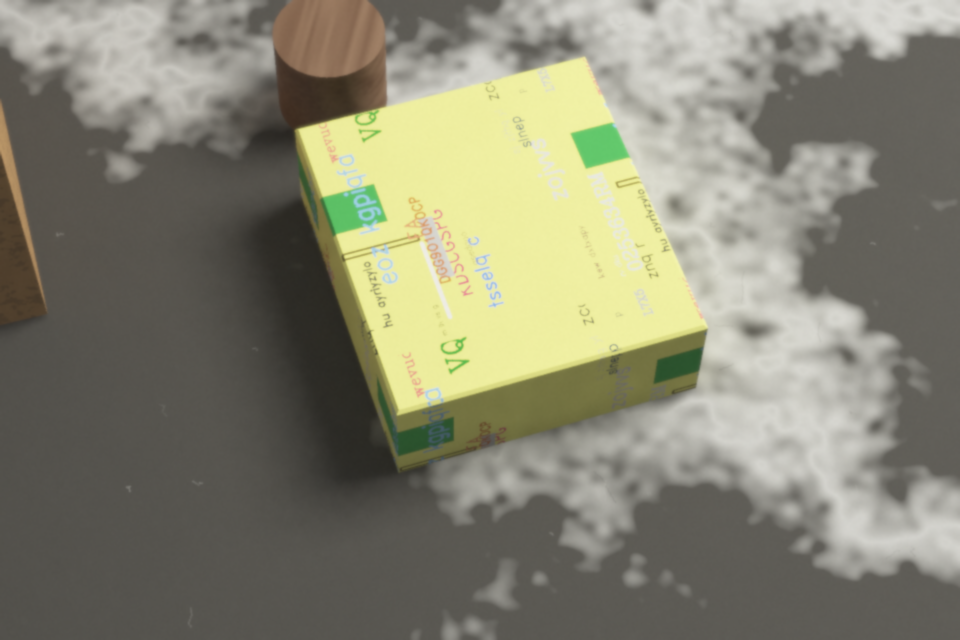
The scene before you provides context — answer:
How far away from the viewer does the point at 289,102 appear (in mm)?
552

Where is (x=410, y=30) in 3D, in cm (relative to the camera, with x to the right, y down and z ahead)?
(-1.9, -7.8, 57.9)

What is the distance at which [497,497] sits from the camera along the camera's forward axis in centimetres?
50.5

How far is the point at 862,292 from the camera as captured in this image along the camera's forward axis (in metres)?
0.537

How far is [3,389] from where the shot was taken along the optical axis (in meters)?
0.518

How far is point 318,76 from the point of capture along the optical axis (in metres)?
0.536

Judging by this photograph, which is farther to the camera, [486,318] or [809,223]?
[809,223]

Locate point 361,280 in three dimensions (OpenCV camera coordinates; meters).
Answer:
(-0.028, -0.009, 0.502)

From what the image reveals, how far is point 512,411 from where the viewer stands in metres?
0.500

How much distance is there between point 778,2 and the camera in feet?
1.925

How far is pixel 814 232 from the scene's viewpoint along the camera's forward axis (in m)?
0.546

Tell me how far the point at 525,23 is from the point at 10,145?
0.141 meters

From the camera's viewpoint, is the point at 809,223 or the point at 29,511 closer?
the point at 29,511

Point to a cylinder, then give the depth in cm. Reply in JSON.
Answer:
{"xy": [329, 60], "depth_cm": 53.9}

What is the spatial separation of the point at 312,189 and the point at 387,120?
25 millimetres

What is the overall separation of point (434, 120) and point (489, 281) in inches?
1.92

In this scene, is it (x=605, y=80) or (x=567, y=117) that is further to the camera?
(x=605, y=80)

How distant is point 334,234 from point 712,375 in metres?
0.098
